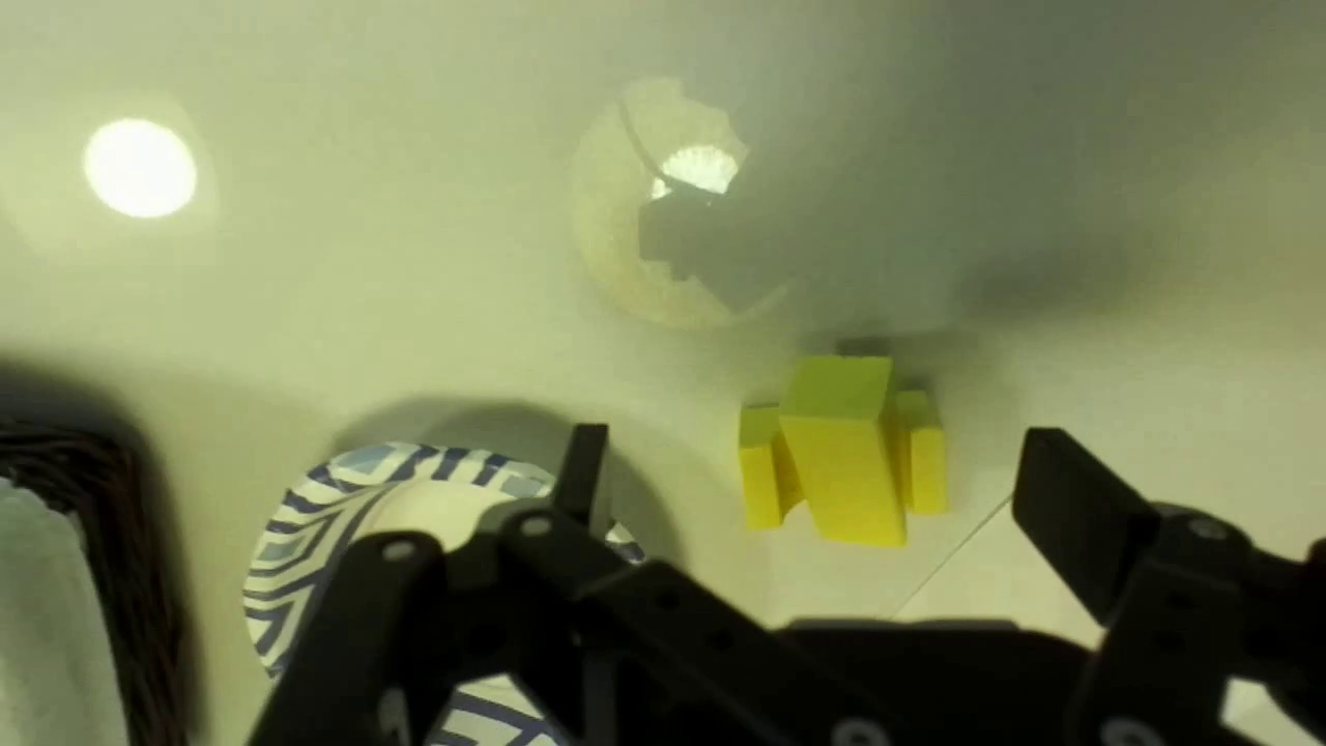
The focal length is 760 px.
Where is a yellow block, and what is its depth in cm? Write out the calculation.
Position in the image: (923, 443)
Edges: (918, 391), (928, 514)
Span in the image = √((928 − 918)² + (514 − 391)²) = 123 px
True span ≈ 3.7 cm
Depth = focal length × true span ÷ span in the image = 760 × 3.7 ÷ 123 = 22.9 cm
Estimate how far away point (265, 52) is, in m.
0.218
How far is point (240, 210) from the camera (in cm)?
23.7
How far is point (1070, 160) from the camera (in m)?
0.209
